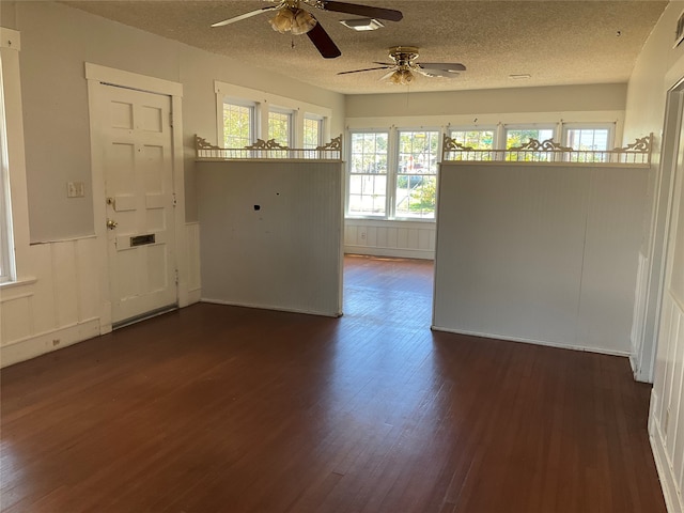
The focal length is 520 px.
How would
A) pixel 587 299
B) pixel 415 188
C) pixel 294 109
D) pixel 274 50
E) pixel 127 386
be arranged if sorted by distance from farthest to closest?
pixel 415 188, pixel 294 109, pixel 274 50, pixel 587 299, pixel 127 386

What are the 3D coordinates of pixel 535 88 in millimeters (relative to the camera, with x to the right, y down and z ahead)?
(2908, -2524, 7750)

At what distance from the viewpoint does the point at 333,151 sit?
16.7 ft

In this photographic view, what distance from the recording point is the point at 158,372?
375 cm

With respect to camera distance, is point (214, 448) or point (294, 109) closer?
point (214, 448)

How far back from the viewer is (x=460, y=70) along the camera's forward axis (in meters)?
5.05

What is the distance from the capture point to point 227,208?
5621 mm

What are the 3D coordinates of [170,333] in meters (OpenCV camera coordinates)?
(-1.55, 0.70, 4.66)

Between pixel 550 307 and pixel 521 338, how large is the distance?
1.25 ft

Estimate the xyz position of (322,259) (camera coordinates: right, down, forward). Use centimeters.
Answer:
(-20, 3, 530)

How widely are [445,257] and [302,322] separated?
4.98ft

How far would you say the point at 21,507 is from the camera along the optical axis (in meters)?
2.24

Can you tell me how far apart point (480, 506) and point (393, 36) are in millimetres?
4039

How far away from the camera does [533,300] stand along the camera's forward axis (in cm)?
450

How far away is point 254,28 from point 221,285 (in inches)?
106

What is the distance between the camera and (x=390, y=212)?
8984mm

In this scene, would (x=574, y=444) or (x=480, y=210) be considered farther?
(x=480, y=210)

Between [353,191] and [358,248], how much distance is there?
103 cm

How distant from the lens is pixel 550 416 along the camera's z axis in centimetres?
319

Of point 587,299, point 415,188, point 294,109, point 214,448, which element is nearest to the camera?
point 214,448

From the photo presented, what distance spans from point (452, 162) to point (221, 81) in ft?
9.49

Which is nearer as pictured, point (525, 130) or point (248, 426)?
point (248, 426)

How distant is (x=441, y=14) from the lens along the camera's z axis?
4129 millimetres
